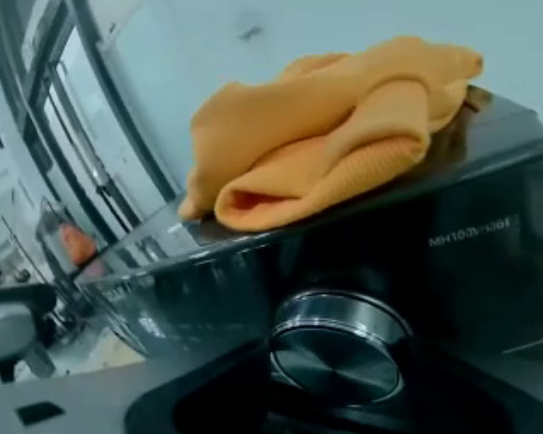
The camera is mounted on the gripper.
distance from camera to the spot at pixel (196, 269)? Reply in plain English. About 0.141 metres from the camera.
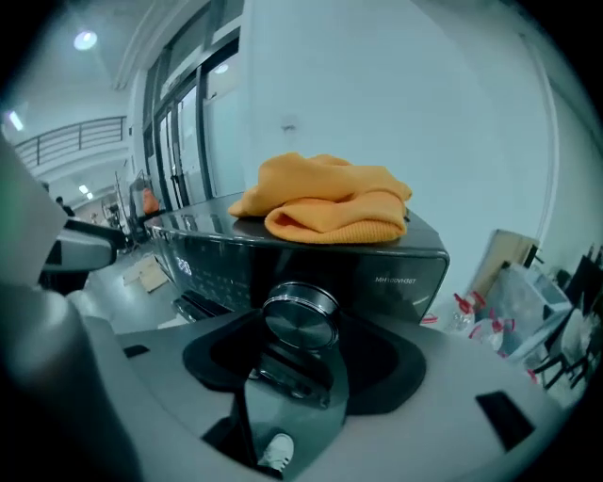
distance from camera to the round metal dial at (300, 318)? Reply in plain English. About 0.099 metres from the camera.
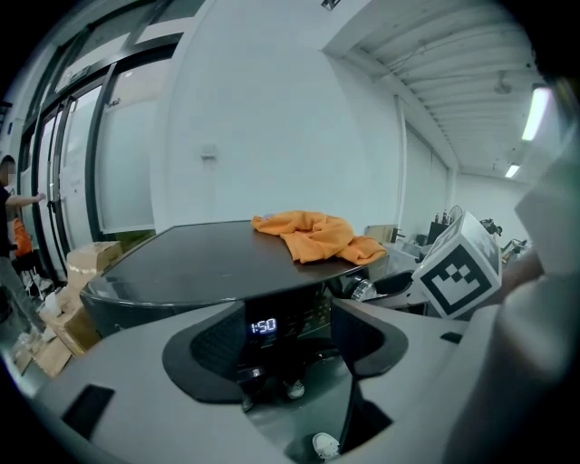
distance from camera to the small digital display at (262, 326)? Reply in plain English. About 0.156 metres from the camera.
